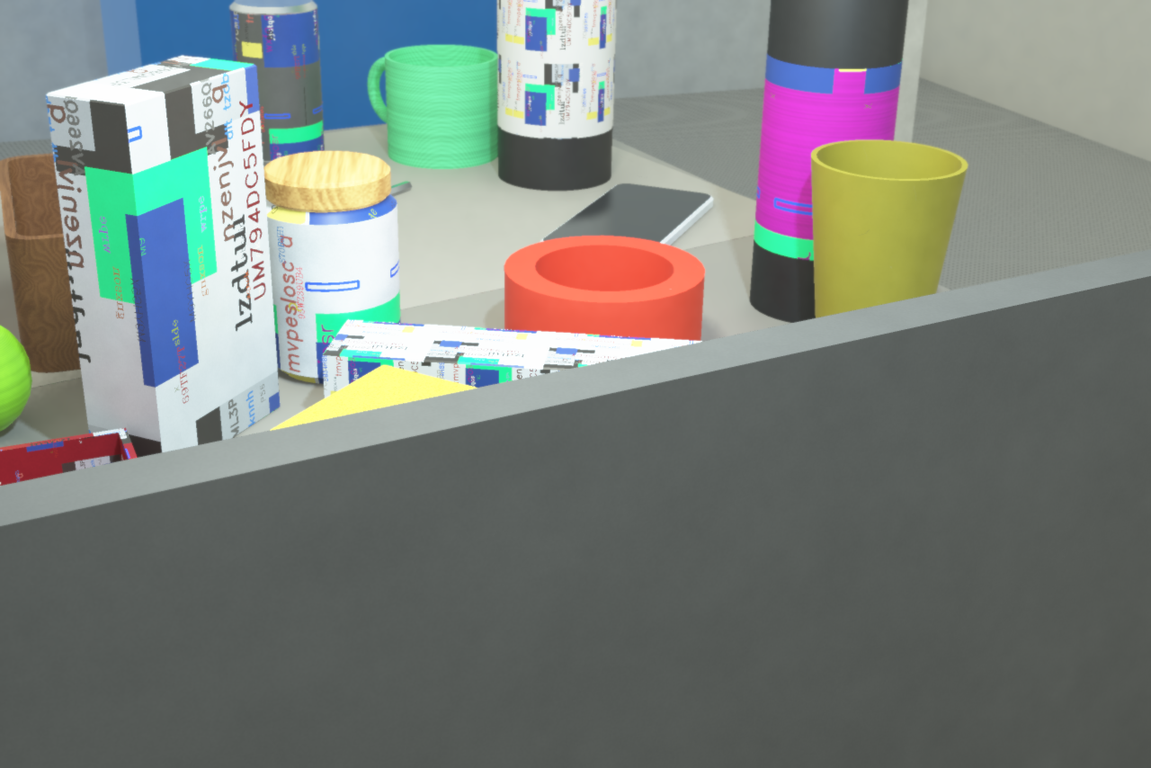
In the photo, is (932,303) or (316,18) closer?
(932,303)

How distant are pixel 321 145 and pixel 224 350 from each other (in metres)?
0.507

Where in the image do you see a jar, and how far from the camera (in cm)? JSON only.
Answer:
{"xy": [329, 252], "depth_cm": 73.3}

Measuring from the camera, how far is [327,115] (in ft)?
9.945

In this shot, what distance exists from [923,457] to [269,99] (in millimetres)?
772

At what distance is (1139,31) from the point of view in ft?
12.107

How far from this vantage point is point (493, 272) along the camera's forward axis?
93.0cm

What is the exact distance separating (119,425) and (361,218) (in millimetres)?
159

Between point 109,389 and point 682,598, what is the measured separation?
1.075 feet

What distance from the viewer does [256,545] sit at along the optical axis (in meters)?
0.365

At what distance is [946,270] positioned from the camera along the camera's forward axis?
2.923 m

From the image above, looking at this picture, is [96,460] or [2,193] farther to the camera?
[2,193]

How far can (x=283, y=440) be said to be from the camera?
37.2 cm

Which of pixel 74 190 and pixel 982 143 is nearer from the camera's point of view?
pixel 74 190

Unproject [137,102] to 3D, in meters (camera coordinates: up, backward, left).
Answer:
(0.116, -0.601, 0.180)

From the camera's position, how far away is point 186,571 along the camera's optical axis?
0.358m

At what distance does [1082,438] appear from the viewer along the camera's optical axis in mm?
514

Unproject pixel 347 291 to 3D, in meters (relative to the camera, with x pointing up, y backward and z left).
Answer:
(0.047, -0.744, 0.116)
